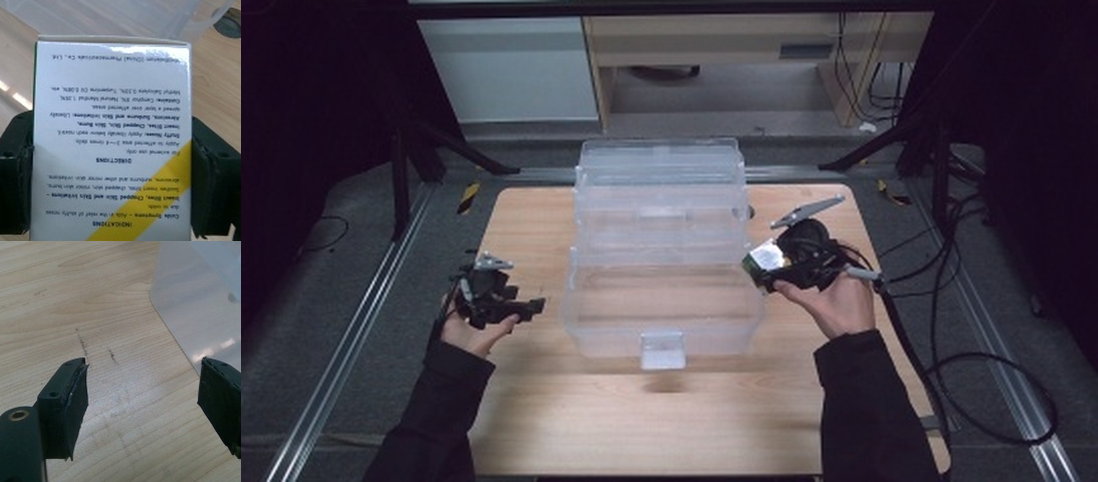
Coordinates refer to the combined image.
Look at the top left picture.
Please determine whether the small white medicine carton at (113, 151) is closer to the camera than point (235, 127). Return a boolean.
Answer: true
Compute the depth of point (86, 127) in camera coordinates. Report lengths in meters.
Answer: 0.082m from the camera.
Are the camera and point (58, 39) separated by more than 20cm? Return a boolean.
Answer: false
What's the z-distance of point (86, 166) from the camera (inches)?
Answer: It's about 3.2in away.
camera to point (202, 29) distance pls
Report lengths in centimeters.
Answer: I'd say 35.1cm.
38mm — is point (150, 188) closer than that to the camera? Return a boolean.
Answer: false
